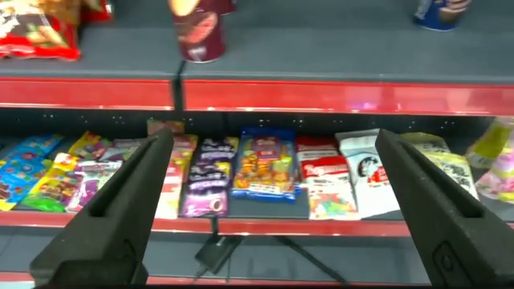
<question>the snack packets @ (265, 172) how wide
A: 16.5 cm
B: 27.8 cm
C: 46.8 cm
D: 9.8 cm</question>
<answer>A</answer>
